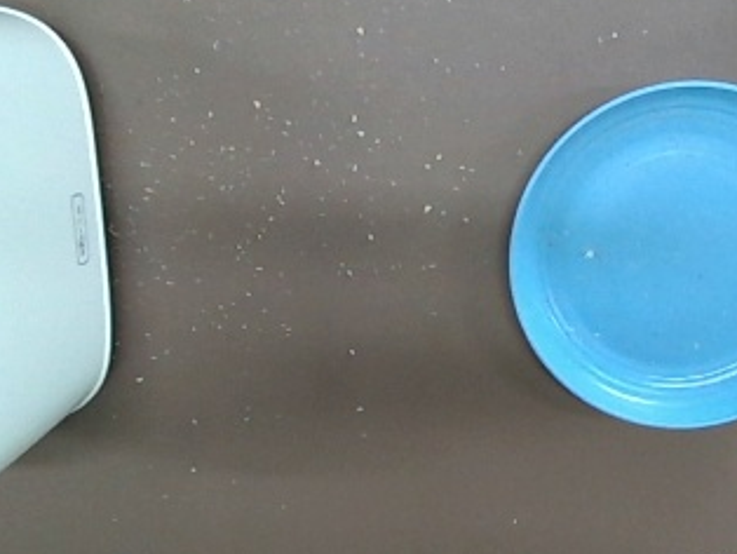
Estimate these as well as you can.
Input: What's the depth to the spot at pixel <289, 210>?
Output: approximately 52.6 cm
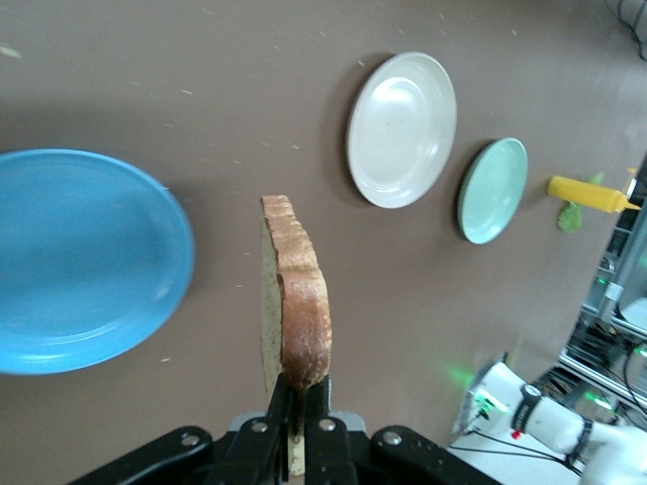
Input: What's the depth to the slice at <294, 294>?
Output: approximately 13.2 cm
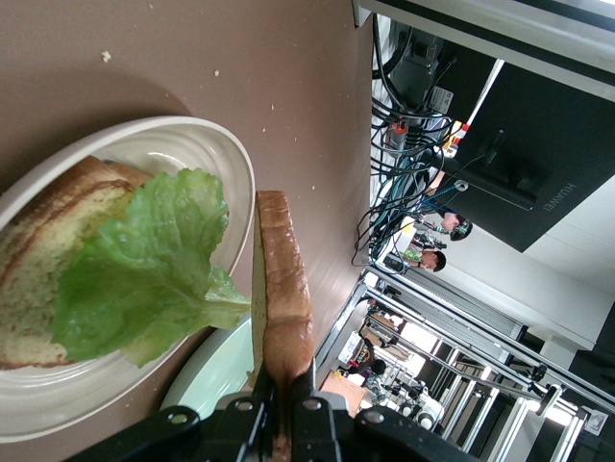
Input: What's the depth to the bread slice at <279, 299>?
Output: approximately 13.9 cm
